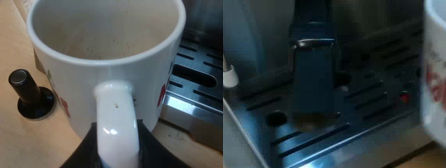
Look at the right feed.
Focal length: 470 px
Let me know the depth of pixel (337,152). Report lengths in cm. Its depth is about 37.8 cm.
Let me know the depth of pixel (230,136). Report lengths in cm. Its depth is about 39.8 cm.
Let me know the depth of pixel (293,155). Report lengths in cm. Its depth is about 37.5 cm.
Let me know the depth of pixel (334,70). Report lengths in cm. Its depth is about 24.4 cm.
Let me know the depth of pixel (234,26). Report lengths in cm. Its depth is about 39.2 cm.
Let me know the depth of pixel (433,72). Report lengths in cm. Its depth is about 29.7 cm.
